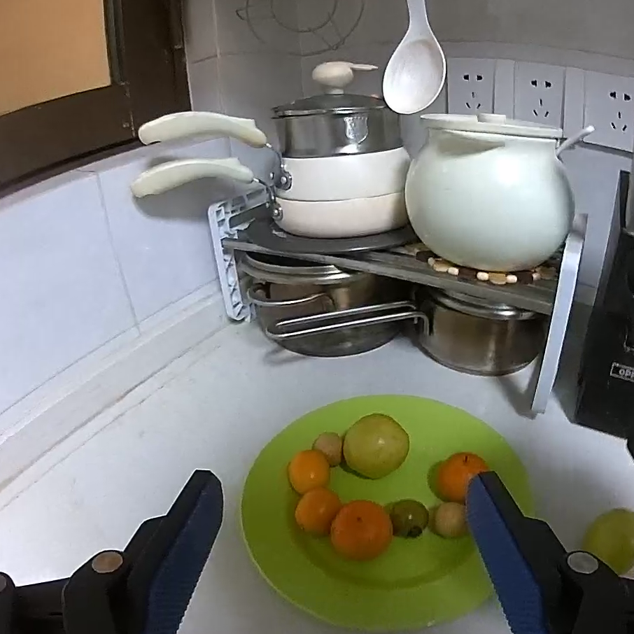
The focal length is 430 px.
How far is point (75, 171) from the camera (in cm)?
35.9
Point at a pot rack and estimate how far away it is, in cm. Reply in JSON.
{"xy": [545, 297], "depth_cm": 31.8}
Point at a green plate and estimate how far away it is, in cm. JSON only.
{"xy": [428, 581], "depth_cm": 25.4}
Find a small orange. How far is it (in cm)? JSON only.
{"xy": [362, 527], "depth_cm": 26.2}
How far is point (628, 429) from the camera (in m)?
0.340
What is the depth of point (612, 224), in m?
0.324
